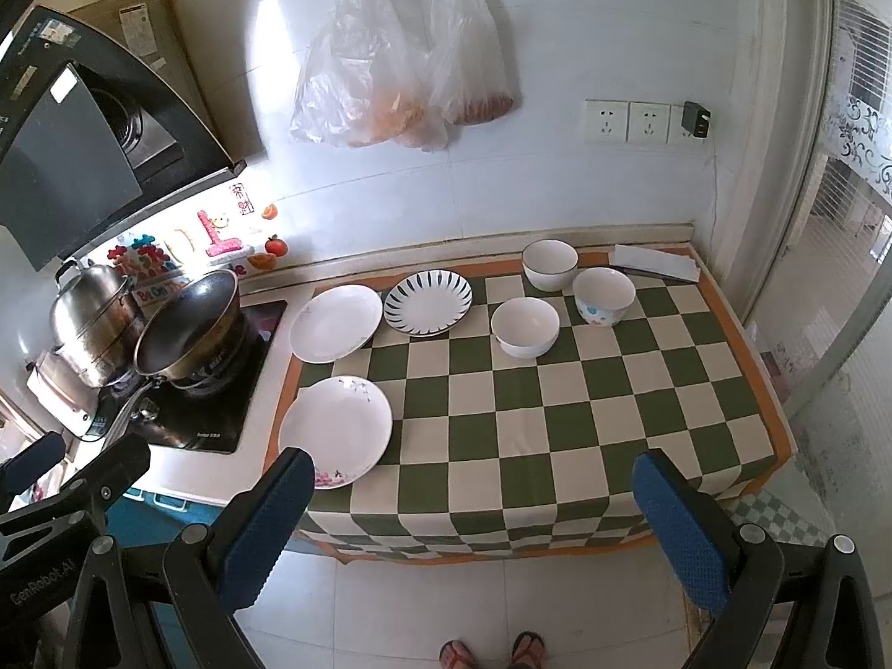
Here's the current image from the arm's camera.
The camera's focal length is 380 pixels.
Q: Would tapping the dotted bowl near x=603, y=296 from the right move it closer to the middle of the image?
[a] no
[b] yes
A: b
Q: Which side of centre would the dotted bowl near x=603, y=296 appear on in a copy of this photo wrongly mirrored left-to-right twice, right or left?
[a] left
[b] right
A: b
